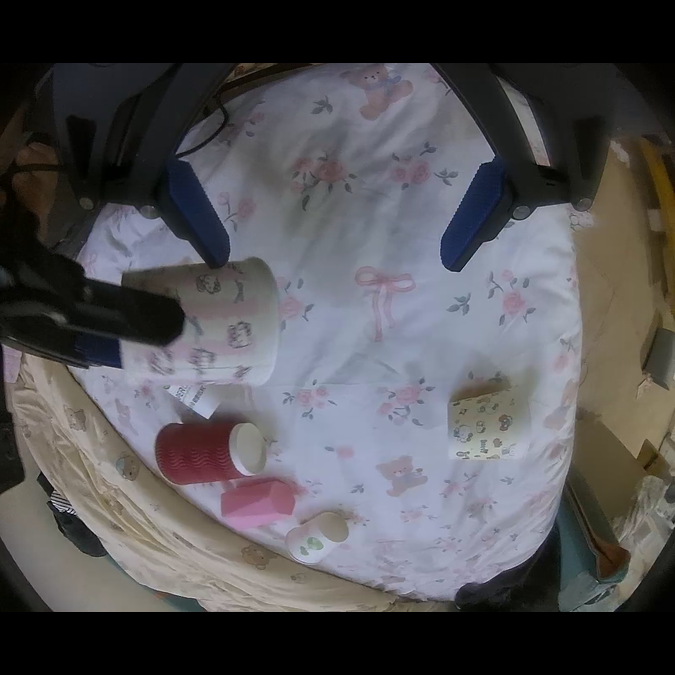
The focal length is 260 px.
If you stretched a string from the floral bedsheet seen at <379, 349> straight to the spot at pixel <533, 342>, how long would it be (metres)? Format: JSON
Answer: {"estimate_m": 0.143}
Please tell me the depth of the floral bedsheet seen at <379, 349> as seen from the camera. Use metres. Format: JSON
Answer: {"estimate_m": 0.220}
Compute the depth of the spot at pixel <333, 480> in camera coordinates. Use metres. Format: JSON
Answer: {"estimate_m": 0.281}
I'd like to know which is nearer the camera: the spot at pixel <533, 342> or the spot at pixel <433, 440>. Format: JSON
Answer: {"estimate": "spot at pixel <533, 342>"}
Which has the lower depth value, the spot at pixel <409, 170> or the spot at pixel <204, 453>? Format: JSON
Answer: {"estimate": "spot at pixel <409, 170>"}
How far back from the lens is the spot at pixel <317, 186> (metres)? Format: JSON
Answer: {"estimate_m": 0.182}
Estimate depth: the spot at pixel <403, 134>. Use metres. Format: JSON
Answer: {"estimate_m": 0.153}
